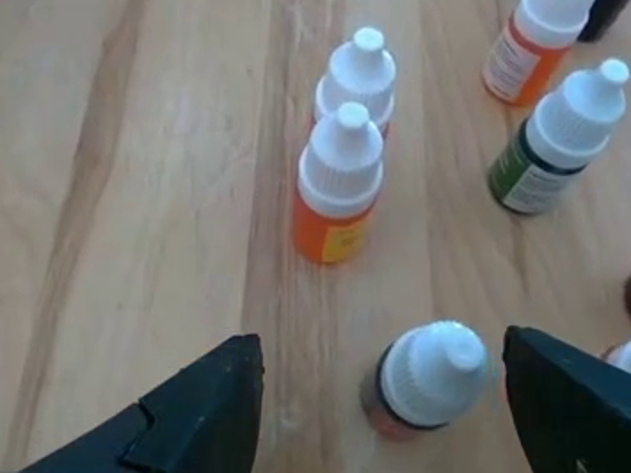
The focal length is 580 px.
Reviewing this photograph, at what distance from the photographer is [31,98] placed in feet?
0.530

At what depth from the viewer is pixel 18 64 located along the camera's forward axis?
0.544 ft

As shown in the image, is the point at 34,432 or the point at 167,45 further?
the point at 167,45

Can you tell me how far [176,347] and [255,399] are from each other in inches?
1.78

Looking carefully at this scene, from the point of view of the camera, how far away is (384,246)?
15.2 cm

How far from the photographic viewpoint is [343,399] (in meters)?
0.135

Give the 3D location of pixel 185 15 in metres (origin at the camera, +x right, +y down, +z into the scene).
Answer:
(-0.040, -0.068, 0.178)

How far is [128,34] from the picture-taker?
0.173 metres

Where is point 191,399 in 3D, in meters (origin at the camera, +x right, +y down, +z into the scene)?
(-0.016, 0.022, 0.076)

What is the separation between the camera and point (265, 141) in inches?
6.39

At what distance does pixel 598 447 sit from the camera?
75 mm

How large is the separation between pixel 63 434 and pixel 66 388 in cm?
1.0

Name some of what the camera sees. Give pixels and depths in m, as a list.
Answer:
- orange bottle [336,185]: 0.117 m
- white-capped bottle [423,376]: 0.098 m

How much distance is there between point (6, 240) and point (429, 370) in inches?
4.32

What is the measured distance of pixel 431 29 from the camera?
184mm

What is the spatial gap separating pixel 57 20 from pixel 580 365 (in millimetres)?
168

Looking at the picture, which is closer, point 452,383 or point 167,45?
point 452,383

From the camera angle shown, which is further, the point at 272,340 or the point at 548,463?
the point at 272,340
